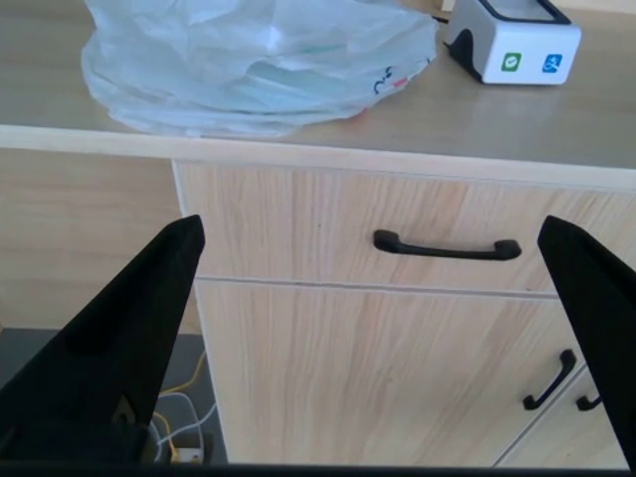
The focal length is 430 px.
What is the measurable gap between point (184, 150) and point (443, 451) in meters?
0.67

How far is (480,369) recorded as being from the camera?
0.56m

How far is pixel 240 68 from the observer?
31.1cm

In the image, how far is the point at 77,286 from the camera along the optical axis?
4.130 feet

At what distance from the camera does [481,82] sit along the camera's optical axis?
16.95 inches

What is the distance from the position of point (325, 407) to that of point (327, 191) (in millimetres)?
395

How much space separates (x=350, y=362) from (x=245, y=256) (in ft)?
0.72

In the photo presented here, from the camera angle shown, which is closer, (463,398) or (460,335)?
(460,335)

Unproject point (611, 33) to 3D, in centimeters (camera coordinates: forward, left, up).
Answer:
(58.4, -41.6, 29.1)

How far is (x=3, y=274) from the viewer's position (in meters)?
1.22

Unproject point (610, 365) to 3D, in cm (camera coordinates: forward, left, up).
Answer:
(9.0, -6.5, -2.8)

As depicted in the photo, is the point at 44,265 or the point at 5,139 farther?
the point at 44,265

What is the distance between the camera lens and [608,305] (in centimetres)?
9.1

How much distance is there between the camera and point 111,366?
7.9 centimetres

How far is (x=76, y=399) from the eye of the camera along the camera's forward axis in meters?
0.07

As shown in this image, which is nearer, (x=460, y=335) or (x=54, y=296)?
(x=460, y=335)

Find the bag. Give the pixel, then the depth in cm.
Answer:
(251, 66), 31.9 cm

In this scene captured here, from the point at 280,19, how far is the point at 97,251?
40.91 inches
